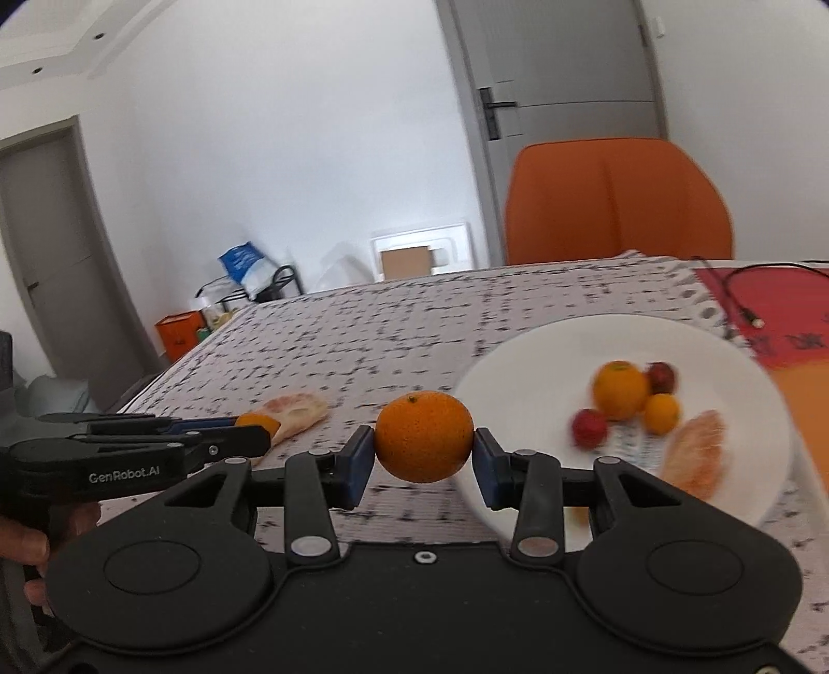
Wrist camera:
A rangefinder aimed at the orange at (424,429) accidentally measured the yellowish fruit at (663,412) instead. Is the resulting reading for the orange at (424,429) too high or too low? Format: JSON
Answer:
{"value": "too high"}
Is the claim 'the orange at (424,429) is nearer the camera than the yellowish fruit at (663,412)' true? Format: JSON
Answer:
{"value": "yes"}
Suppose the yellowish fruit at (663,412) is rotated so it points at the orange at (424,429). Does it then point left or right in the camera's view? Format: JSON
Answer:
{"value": "left"}
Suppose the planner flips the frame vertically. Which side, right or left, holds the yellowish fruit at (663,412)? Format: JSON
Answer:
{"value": "right"}
